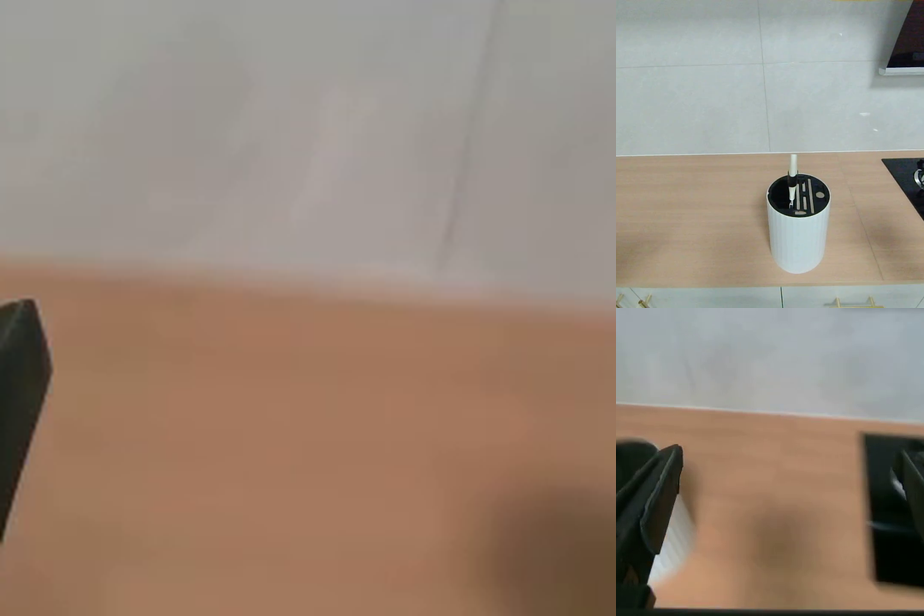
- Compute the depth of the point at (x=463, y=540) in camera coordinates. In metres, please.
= 0.602
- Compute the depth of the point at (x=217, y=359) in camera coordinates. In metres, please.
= 0.729
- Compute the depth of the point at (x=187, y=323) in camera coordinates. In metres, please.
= 0.762
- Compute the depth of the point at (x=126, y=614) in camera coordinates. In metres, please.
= 0.520
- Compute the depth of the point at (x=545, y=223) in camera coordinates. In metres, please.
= 0.877
